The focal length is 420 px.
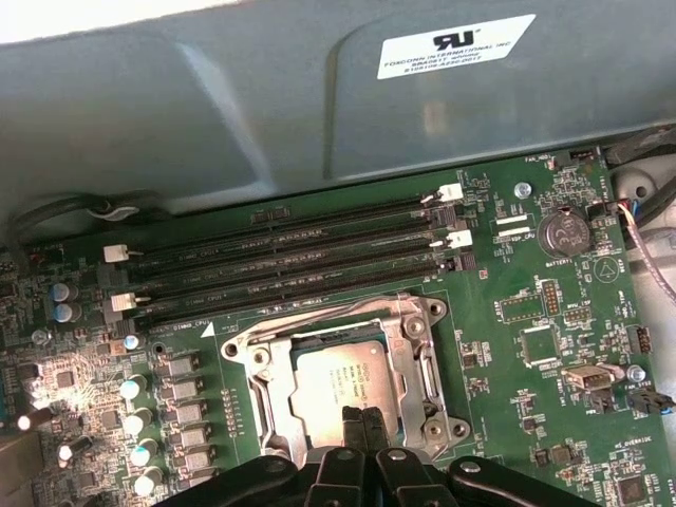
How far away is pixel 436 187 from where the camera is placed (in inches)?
7.63

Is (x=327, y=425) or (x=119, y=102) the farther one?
(x=327, y=425)

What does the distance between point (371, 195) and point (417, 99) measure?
83 millimetres

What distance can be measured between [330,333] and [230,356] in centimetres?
4.5

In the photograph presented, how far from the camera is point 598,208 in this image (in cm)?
19.4

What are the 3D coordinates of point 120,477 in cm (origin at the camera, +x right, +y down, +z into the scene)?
(-9.6, 9.7, 18.3)

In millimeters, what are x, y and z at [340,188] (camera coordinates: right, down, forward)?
(1, -33, 195)

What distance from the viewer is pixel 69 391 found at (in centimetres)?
18.4

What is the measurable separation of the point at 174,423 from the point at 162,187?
0.338 feet

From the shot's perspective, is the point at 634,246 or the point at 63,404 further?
the point at 634,246

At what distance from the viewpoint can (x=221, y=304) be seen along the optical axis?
0.602ft

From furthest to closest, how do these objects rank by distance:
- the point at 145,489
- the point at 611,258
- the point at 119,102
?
the point at 611,258
the point at 145,489
the point at 119,102

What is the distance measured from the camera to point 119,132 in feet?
0.34

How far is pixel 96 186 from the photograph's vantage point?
144mm

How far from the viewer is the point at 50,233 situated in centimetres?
17.9

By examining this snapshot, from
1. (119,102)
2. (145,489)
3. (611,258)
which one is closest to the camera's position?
(119,102)

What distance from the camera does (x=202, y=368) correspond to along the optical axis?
0.611 feet

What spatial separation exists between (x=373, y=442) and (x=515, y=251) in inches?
4.56

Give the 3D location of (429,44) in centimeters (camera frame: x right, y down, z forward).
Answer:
(1.8, -4.3, 8.3)

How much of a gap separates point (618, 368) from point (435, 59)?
166 millimetres

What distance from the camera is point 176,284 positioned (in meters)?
0.19

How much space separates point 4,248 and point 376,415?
0.587ft

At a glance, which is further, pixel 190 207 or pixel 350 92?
pixel 190 207
